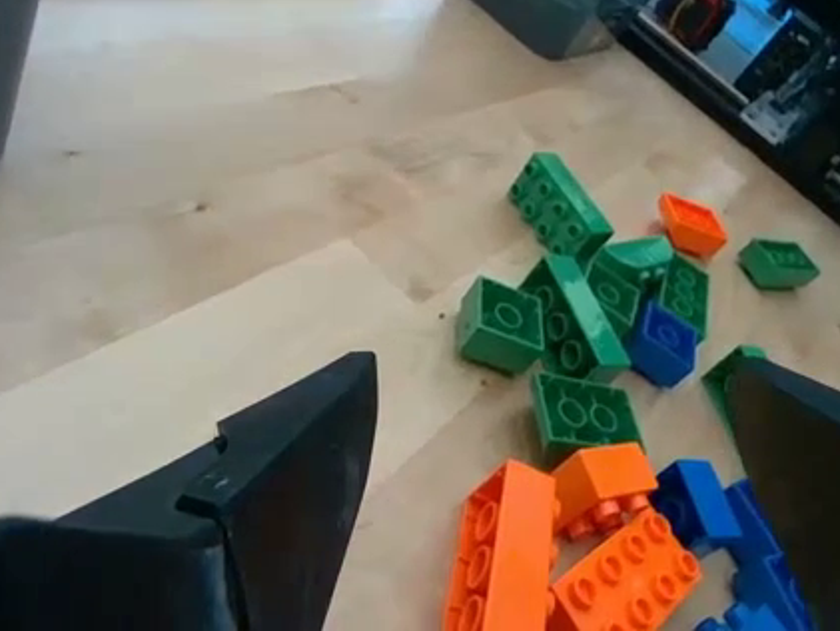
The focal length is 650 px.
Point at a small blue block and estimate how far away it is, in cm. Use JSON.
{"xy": [665, 338], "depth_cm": 33.4}
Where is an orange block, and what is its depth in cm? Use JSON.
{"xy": [505, 560], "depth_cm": 19.3}
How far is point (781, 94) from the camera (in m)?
0.78
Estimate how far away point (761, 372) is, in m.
0.10
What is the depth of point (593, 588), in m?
0.21
